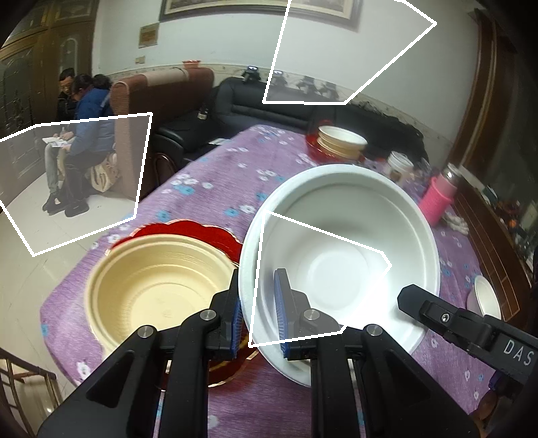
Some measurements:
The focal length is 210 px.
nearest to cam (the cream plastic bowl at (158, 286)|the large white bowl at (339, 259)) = large white bowl
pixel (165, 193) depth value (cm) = 36.1
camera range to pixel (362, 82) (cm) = 127.0
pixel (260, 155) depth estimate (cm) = 54.8
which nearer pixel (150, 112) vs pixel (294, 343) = pixel (294, 343)
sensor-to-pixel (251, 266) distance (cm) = 10.0
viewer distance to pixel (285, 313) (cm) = 8.2
